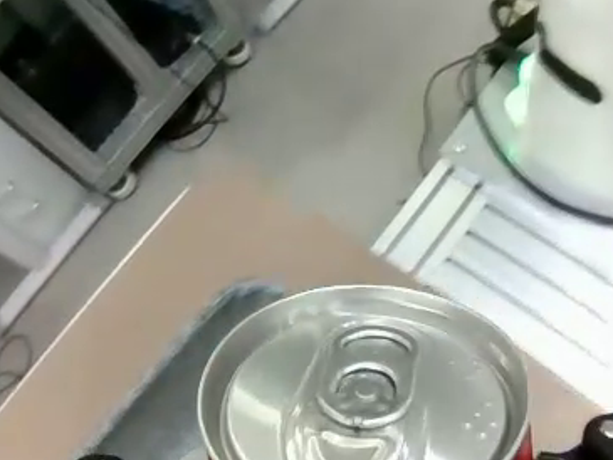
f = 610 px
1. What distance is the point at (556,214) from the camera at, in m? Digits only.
0.488
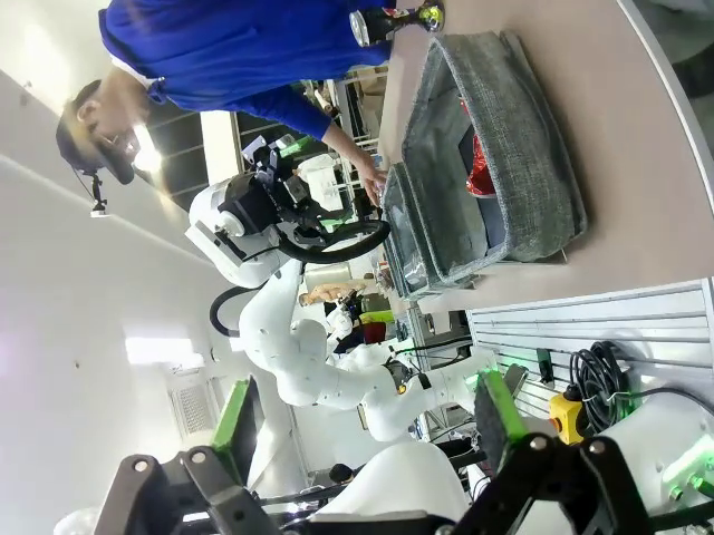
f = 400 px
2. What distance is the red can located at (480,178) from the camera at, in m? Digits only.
0.440
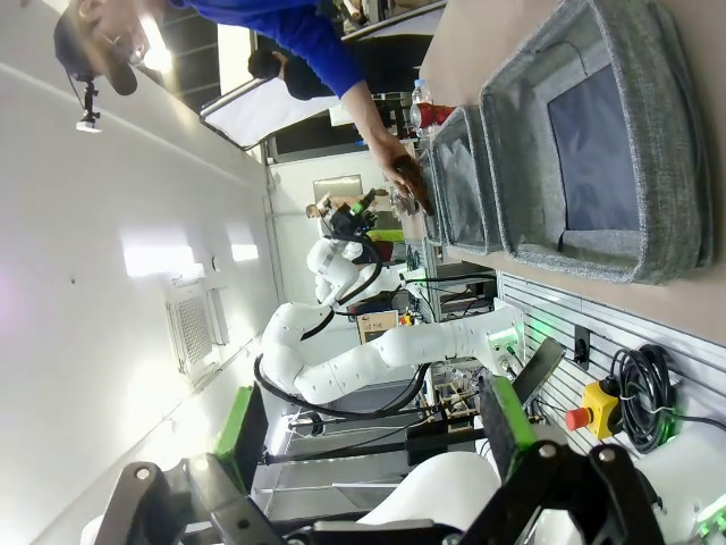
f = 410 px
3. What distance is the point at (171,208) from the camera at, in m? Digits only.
3.079
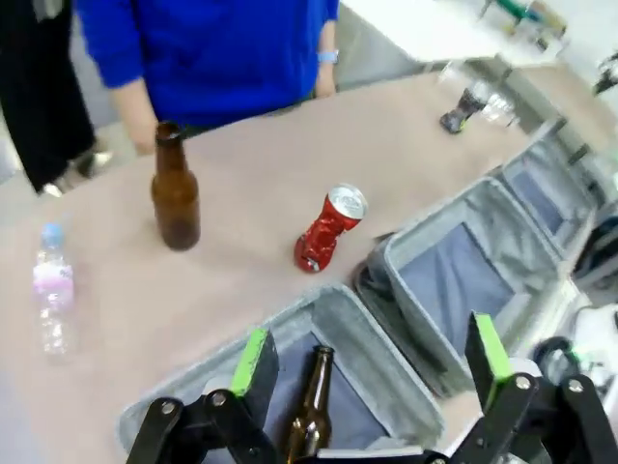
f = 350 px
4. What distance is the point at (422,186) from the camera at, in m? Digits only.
0.603
